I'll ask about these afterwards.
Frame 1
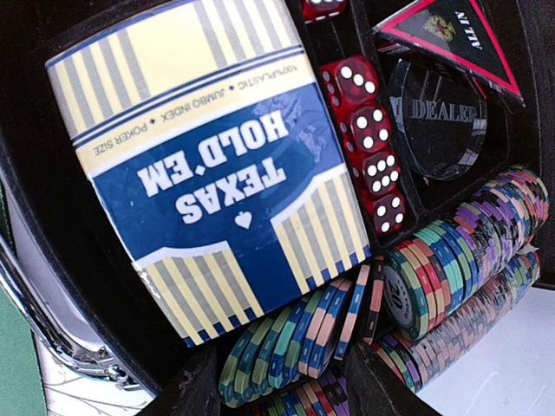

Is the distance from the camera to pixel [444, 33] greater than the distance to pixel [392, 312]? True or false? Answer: false
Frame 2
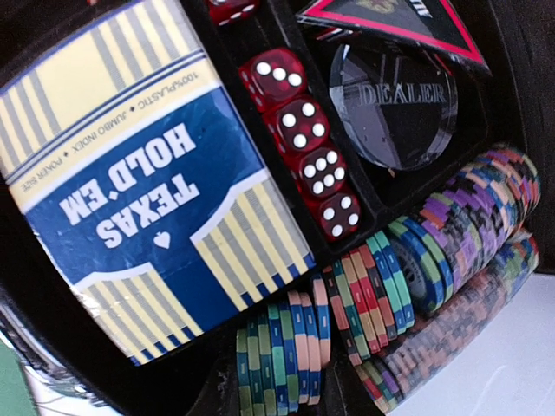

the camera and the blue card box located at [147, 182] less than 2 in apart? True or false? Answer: false
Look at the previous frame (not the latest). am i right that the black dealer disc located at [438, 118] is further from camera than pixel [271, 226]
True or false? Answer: true
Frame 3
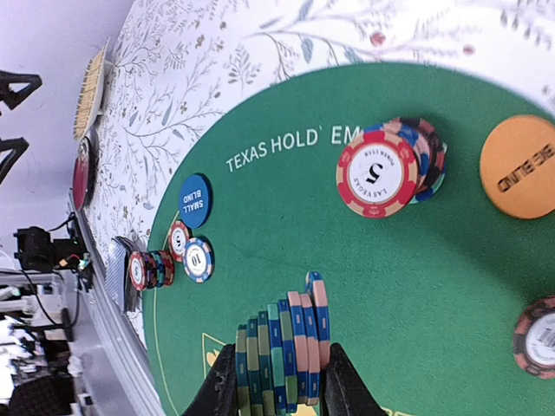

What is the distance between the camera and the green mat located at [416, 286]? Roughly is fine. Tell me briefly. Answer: Estimated at 6 in.
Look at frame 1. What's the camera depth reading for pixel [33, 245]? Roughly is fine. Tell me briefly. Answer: It's 3 in away.
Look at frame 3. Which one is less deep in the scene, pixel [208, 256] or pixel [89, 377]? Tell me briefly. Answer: It's pixel [208, 256].
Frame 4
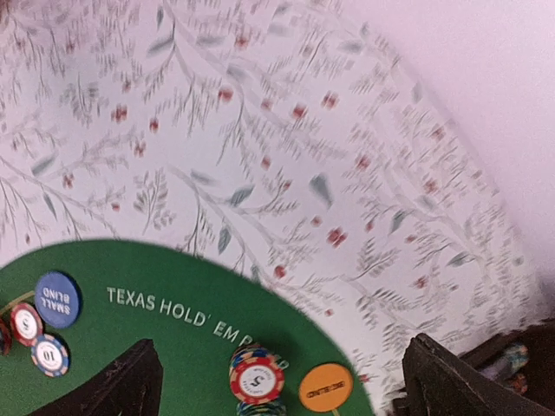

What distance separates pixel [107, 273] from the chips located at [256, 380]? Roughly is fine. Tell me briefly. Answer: 6 in or so.
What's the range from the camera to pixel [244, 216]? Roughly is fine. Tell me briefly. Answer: Estimated at 10 in.
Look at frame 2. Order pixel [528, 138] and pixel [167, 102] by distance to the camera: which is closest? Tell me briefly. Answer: That would be pixel [167, 102].
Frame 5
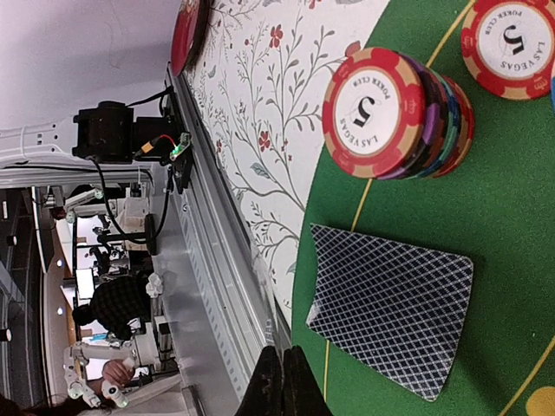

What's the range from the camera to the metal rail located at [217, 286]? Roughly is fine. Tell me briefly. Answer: About 12 in.
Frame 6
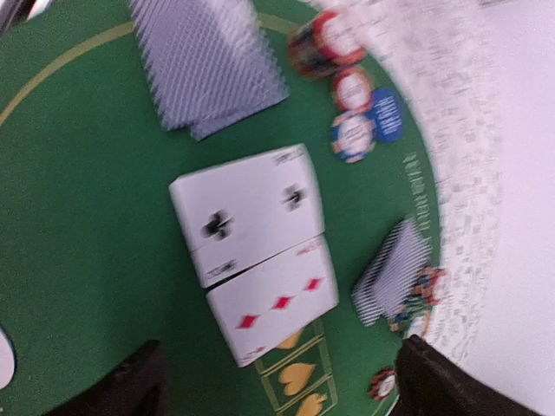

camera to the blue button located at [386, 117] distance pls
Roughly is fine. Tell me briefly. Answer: 9 in.
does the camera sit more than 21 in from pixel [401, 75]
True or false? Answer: false
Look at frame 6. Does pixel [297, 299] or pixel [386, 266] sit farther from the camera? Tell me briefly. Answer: Pixel [386, 266], I'd say.
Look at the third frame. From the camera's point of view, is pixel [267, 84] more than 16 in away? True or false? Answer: false
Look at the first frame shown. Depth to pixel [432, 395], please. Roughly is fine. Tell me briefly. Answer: That's 7 in.
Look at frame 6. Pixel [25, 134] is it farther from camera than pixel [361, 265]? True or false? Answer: false
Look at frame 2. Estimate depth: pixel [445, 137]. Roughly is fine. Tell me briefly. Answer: The camera is 4 in from pixel [445, 137].
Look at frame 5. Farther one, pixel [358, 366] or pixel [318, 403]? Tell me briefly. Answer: Pixel [358, 366] is the more distant one.
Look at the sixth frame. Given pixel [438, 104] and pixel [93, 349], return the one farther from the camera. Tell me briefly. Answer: Pixel [438, 104] is the more distant one.
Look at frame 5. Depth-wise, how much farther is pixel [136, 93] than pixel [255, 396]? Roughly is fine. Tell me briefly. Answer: About 20 in further away.
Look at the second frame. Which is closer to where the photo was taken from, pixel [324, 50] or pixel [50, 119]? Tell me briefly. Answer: Pixel [50, 119] is closer.
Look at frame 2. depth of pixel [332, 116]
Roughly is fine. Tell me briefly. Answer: Pixel [332, 116] sits about 3 in away.
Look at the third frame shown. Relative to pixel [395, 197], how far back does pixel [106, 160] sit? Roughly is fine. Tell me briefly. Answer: About 13 in.
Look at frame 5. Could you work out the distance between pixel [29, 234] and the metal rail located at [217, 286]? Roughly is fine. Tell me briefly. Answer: Close to 206 in.
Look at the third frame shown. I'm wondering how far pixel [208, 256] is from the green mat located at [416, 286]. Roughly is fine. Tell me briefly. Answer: Just about 7 in.
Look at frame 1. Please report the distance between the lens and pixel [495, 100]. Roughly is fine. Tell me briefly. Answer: Pixel [495, 100] sits about 4 in away.
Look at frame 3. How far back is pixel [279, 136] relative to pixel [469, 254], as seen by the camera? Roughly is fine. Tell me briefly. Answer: Pixel [279, 136] sits 3 in further back.
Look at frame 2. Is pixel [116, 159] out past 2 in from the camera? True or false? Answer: true
